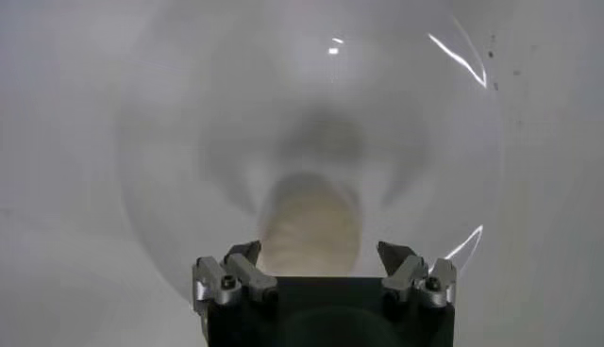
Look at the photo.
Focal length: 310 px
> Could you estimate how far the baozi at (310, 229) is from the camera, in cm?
The depth is 26.1 cm.
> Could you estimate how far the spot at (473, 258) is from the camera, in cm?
The depth is 28.3 cm.
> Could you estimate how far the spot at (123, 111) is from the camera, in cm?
The depth is 24.6 cm.
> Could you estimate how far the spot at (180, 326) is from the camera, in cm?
The depth is 25.0 cm.
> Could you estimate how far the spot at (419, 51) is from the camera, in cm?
The depth is 26.9 cm.
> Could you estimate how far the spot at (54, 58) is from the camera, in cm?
The depth is 24.5 cm.
